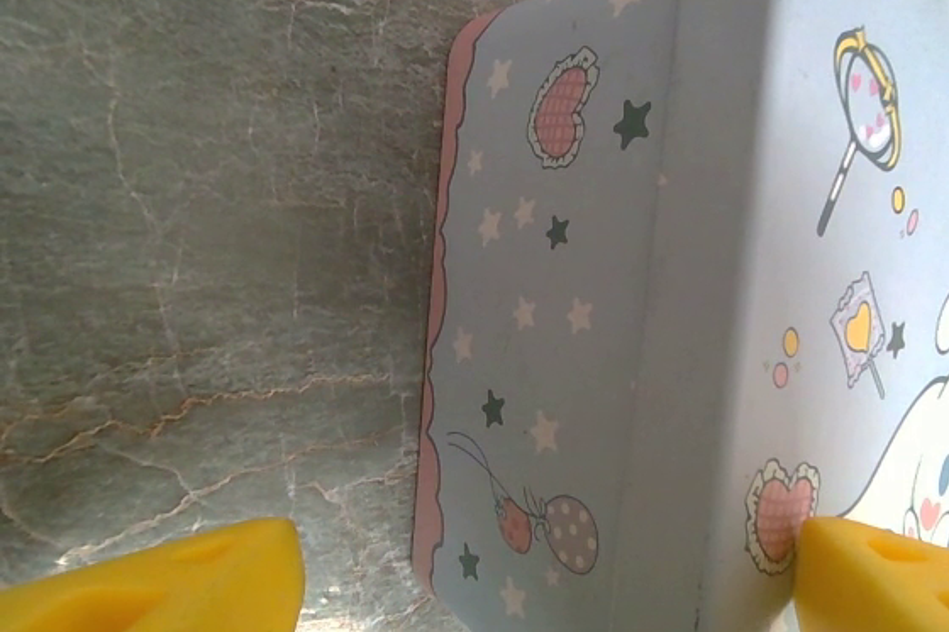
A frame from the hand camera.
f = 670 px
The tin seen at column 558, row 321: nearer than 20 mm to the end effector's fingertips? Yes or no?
No.

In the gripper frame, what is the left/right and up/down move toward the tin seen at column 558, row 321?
2 mm right, 26 mm up.

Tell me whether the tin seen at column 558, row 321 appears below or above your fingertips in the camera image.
Above.

